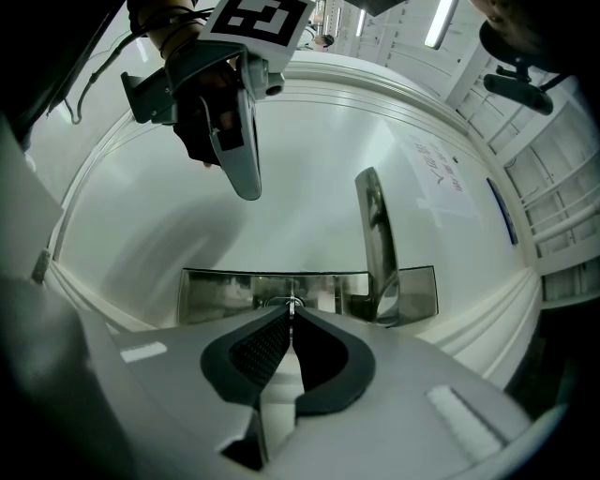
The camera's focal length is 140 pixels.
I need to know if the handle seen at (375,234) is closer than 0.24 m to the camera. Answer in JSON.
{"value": true}

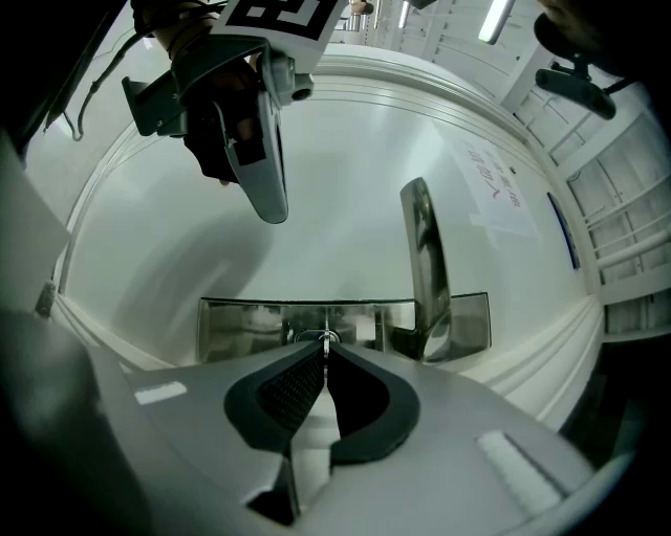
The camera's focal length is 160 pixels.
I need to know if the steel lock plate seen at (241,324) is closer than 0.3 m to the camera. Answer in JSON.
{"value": true}

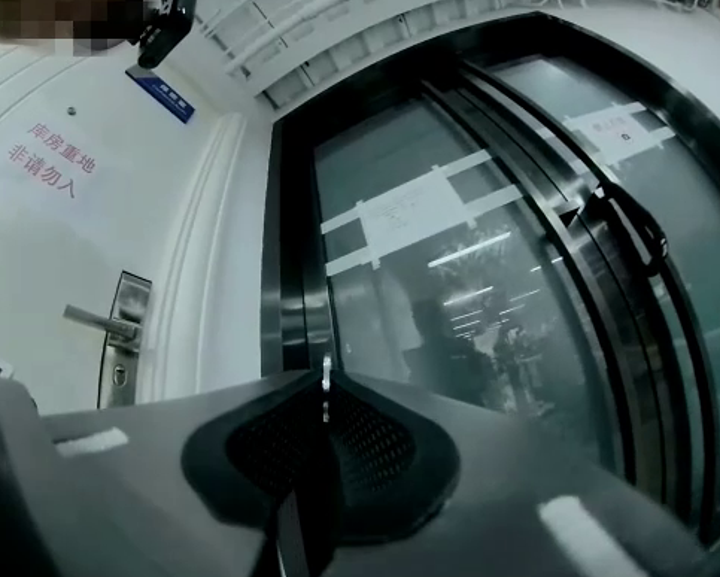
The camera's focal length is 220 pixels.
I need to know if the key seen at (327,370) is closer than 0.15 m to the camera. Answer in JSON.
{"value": true}

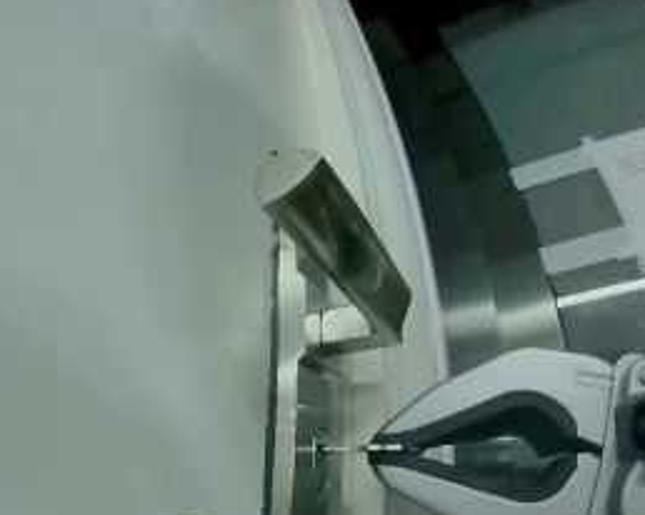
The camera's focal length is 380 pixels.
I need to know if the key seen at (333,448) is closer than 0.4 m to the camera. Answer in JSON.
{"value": true}

